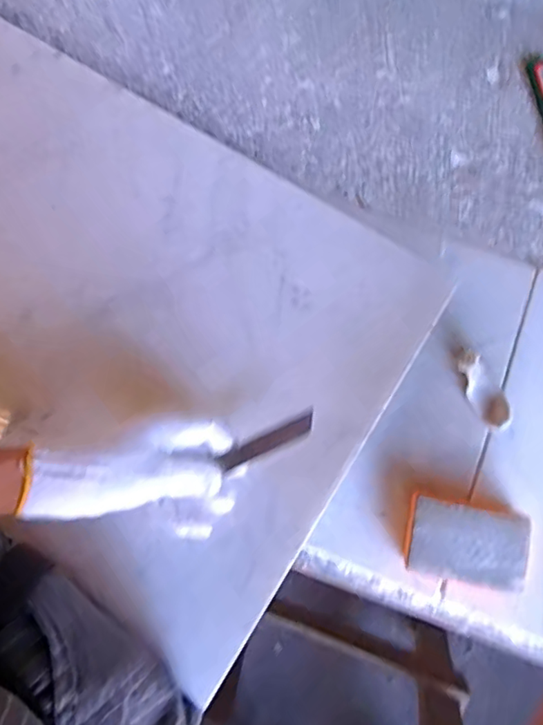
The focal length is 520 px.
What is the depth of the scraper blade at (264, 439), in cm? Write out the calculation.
Endpoints: (218, 466), (312, 420)
True size: about 8.3 cm
Apparent size = sqrt((312 - 218)^2 + (466 - 420)^2) = 105 px
Distance = focal length * true size / apparent size = 520 * 8.3 / 105 = 41.1 cm
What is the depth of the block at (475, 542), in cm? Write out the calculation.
Endpoints: (406, 531), (529, 557)
True size: about 10.3 cm
Apparent size = sqrt((529 - 406)^2 + (557 - 531)^2) = 126 px
Distance = focal length * true size / apparent size = 520 * 10.3 / 126 = 42.5 cm
